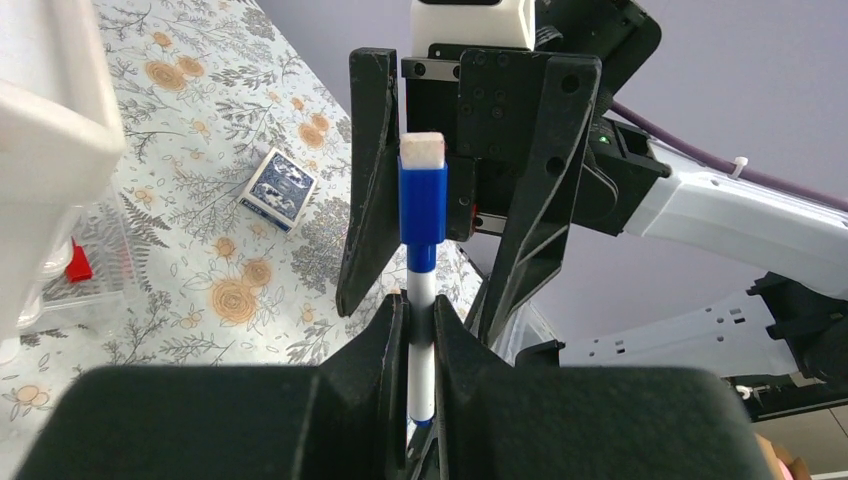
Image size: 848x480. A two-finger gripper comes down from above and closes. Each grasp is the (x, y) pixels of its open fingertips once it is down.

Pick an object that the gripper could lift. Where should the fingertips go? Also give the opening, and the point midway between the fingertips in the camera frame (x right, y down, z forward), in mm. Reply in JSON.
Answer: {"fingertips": [[244, 169], [308, 214]], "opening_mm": 86, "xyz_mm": [-170, -60, 492]}

